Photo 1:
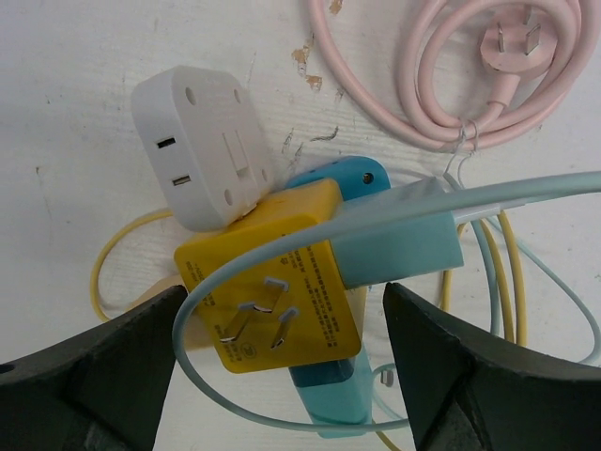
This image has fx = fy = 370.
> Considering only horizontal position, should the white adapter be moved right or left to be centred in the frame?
right
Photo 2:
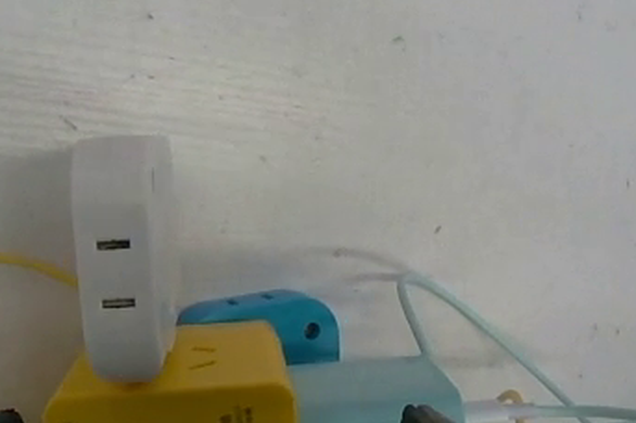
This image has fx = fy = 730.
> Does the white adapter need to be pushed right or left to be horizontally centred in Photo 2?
right
